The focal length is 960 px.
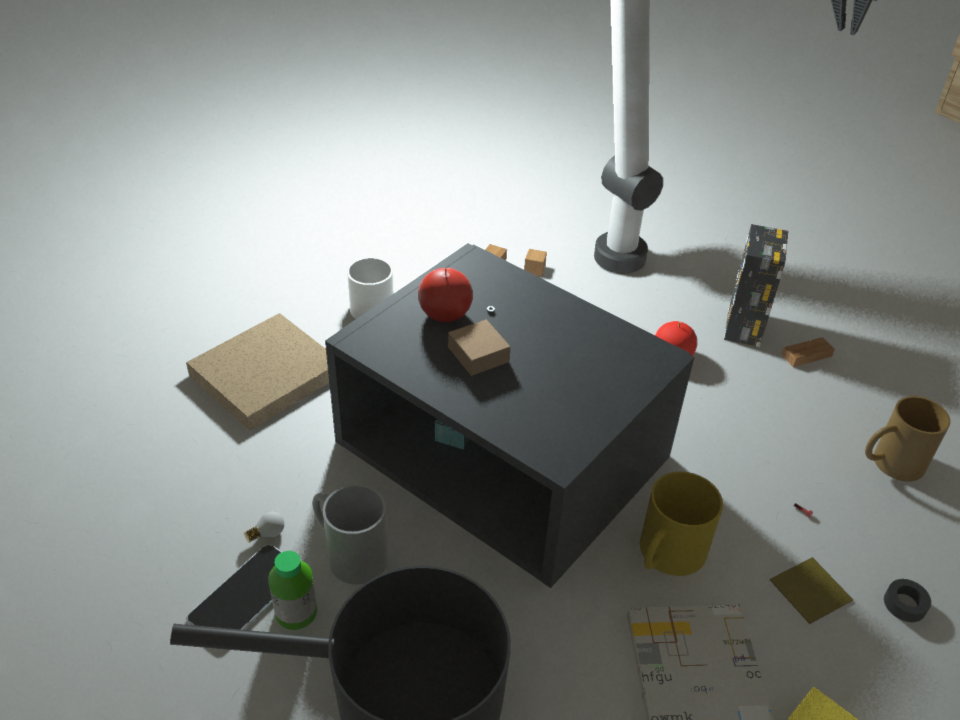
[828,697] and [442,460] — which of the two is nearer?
[828,697]

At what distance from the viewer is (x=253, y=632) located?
1.04 meters

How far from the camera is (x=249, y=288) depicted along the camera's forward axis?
168.3cm

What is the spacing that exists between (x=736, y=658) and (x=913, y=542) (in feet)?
1.13

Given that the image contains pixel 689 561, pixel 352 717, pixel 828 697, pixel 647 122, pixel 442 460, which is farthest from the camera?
pixel 647 122

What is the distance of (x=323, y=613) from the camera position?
1.20 metres

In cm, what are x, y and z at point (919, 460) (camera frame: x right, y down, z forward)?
(62.8, 14.4, 136.8)

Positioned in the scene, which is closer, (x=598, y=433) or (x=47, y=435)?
(x=598, y=433)

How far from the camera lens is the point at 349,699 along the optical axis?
1.00 meters

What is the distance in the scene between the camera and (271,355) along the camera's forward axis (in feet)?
4.96

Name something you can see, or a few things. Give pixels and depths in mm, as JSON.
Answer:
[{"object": "box", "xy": [262, 370], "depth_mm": 1486}, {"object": "bottle", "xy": [292, 591], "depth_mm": 1136}]

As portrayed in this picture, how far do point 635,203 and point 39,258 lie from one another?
1.07m

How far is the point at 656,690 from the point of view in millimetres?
1126

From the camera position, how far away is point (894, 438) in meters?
1.37

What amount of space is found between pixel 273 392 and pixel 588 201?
0.80 meters

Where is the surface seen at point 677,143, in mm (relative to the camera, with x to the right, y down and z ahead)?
(435, -477, 2108)

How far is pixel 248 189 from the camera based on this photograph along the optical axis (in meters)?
1.92

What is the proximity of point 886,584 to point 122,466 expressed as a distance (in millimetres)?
1065
